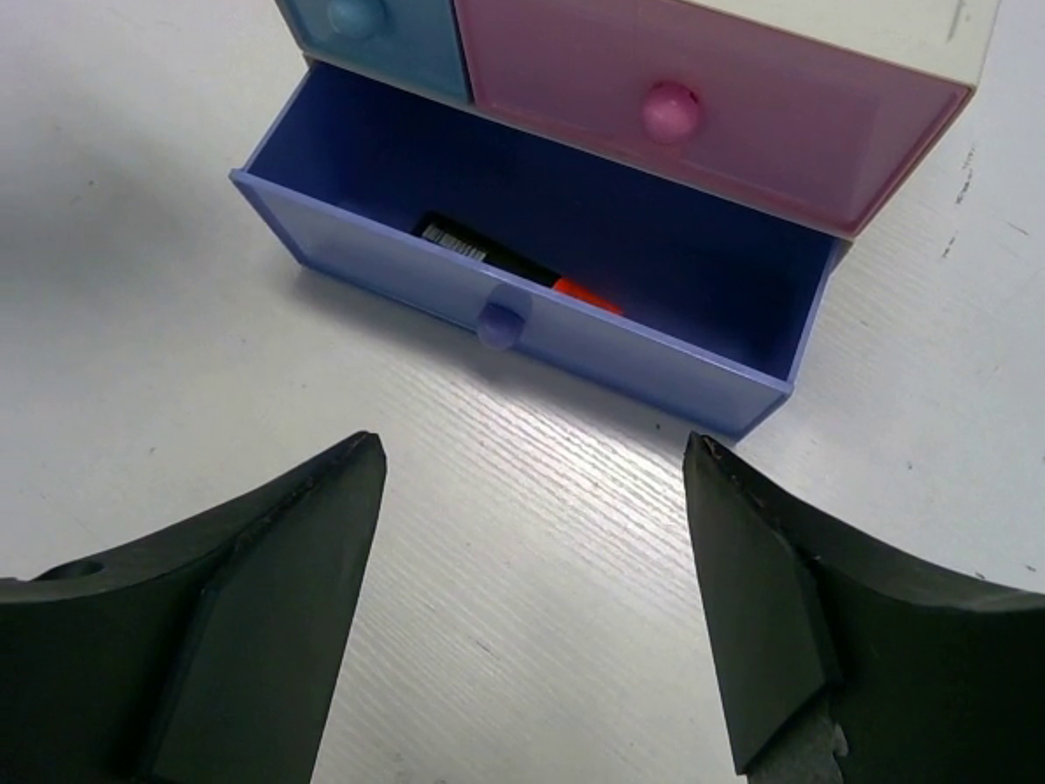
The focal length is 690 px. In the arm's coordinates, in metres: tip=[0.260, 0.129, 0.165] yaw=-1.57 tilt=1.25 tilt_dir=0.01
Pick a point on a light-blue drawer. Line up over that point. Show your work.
Light-blue drawer: pixel (363, 4)
Spot straight below the gripper: (549, 539)
Error right in the image ≈ -0.062 m
Error up in the image ≈ 0.158 m
Image right, in the arm's axes = (cos(yaw), sin(yaw)) = (cos(-1.57), sin(-1.57)) = (0.001, -1.000)
Image up, in the arm's axes = (-sin(yaw), cos(yaw)) = (1.000, 0.001)
Move = error right × image right + error up × image up = -0.062 × (0.001, -1.000) + 0.158 × (1.000, 0.001) = (0.158, 0.062) m
New position = tip + move = (0.260, 0.129) + (0.158, 0.062) = (0.418, 0.191) m
Length of the move = √(0.158² + 0.062²) = 0.170 m
Already lined up (within 0.02 m)? 0.170 ≥ 0.02, so no
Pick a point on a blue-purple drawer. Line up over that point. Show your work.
Blue-purple drawer: pixel (714, 283)
Spot straight below the gripper: (549, 539)
Error right in the image ≈ 0.076 m
Error up in the image ≈ 0.120 m
Image right, in the arm's axes = (cos(yaw), sin(yaw)) = (cos(-1.57), sin(-1.57)) = (0.001, -1.000)
Image up, in the arm's axes = (-sin(yaw), cos(yaw)) = (1.000, 0.001)
Move = error right × image right + error up × image up = 0.076 × (0.001, -1.000) + 0.120 × (1.000, 0.001) = (0.120, -0.076) m
New position = tip + move = (0.260, 0.129) + (0.120, -0.076) = (0.380, 0.053) m
Length of the move = √(0.120² + (-0.076)²) = 0.142 m
Already lined up (within 0.02 m)? 0.142 ≥ 0.02, so no
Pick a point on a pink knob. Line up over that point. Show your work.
Pink knob: pixel (672, 109)
Spot straight below the gripper: (549, 539)
Error right in the image ≈ 0.039 m
Error up in the image ≈ 0.116 m
Image right, in the arm's axes = (cos(yaw), sin(yaw)) = (cos(-1.57), sin(-1.57)) = (0.001, -1.000)
Image up, in the arm's axes = (-sin(yaw), cos(yaw)) = (1.000, 0.001)
Move = error right × image right + error up × image up = 0.039 × (0.001, -1.000) + 0.116 × (1.000, 0.001) = (0.116, -0.039) m
New position = tip + move = (0.260, 0.129) + (0.116, -0.039) = (0.376, 0.090) m
Length of the move = √(0.116² + (-0.039)²) = 0.122 m
Already lined up (within 0.02 m)? 0.122 ≥ 0.02, so no
